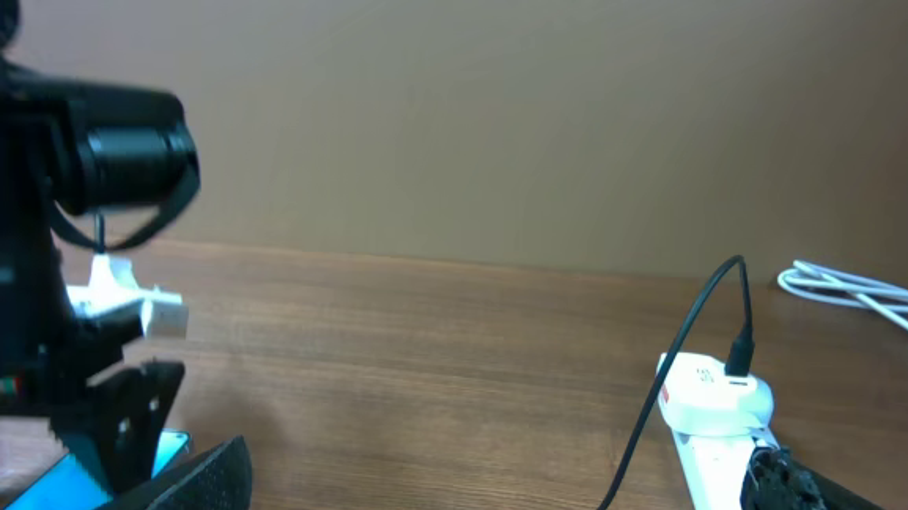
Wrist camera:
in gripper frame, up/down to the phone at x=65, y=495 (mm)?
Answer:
162 mm down relative to the gripper axis.
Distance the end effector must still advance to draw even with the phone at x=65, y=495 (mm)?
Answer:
141 mm in the pointing direction.
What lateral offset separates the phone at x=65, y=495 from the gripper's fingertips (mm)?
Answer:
I'd say 251 mm to the left.
